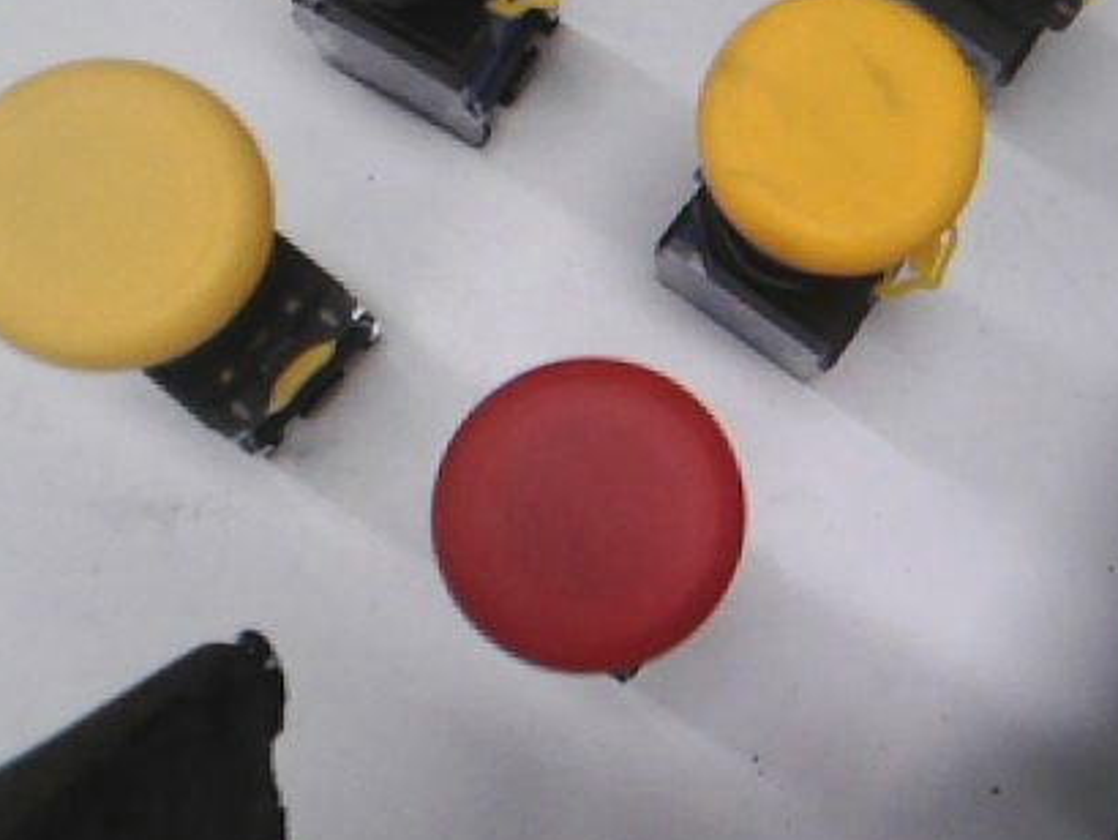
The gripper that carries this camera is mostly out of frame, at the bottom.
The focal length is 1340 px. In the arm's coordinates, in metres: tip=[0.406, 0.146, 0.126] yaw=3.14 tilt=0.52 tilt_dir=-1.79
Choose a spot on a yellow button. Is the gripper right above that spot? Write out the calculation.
Yellow button: at (107, 205)
Where the gripper would land: (653, 717)
Error right in the image ≈ -0.072 m
Error up in the image ≈ 0.064 m
Image right, in the arm's axes = (cos(yaw), sin(yaw)) = (cos(3.14), sin(3.14)) = (-1.000, 0.002)
Image up, in the arm's axes = (-sin(yaw), cos(yaw)) = (-0.002, -1.000)
Move = error right × image right + error up × image up = -0.072 × (-1.000, 0.002) + 0.064 × (-0.002, -1.000) = (0.072, -0.064) m
Goal = tip + move = (0.406, 0.146) + (0.072, -0.064) = (0.478, 0.082) m
Distance to move = √(0.072² + (-0.064)²) = 0.096 m
Lined up (within 0.02 m)? 0.096 ≥ 0.02, so no
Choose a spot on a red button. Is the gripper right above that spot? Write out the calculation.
Red button: at (590, 497)
Where the gripper would land: (653, 717)
Error right in the image ≈ -0.014 m
Error up in the image ≈ 0.031 m
Image right, in the arm's axes = (cos(yaw), sin(yaw)) = (cos(3.14), sin(3.14)) = (-1.000, 0.002)
Image up, in the arm's axes = (-sin(yaw), cos(yaw)) = (-0.002, -1.000)
Move = error right × image right + error up × image up = -0.014 × (-1.000, 0.002) + 0.031 × (-0.002, -1.000) = (0.014, -0.031) m
Goal = tip + move = (0.406, 0.146) + (0.014, -0.031) = (0.420, 0.115) m
Distance to move = √(0.014² + (-0.031)²) = 0.034 m
Lined up (within 0.02 m)? 0.034 ≥ 0.02, so no
